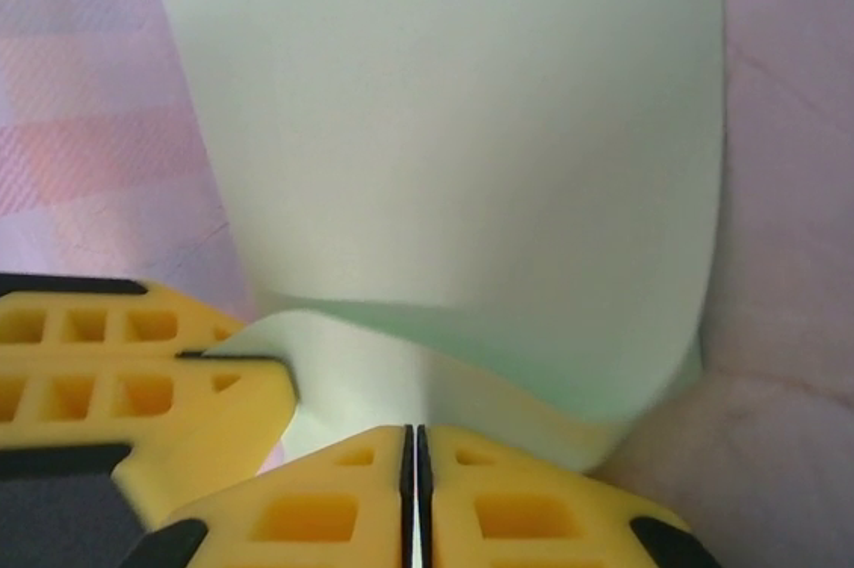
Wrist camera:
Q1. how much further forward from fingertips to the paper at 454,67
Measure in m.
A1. 0.009 metres

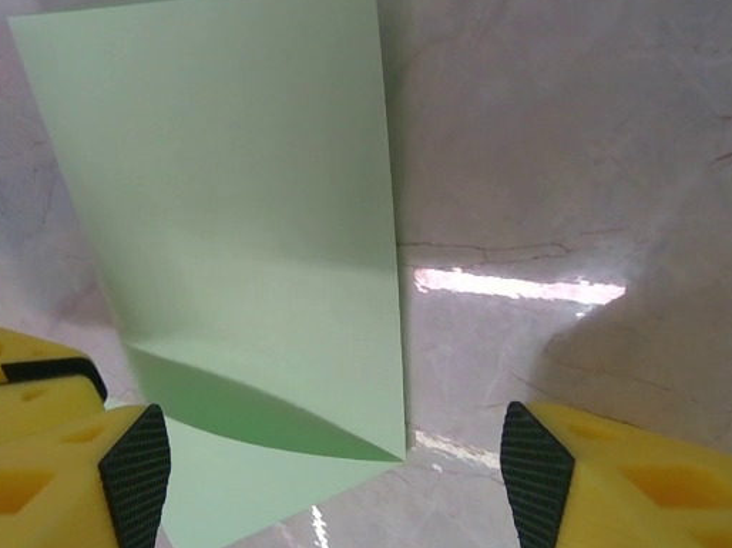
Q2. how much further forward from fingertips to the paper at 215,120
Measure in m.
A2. 0.043 metres

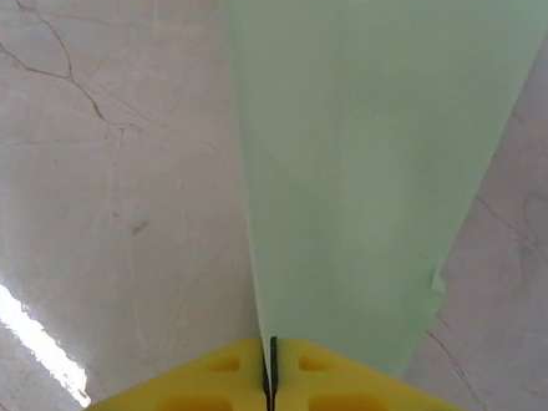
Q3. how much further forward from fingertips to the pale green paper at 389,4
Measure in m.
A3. 0.059 metres

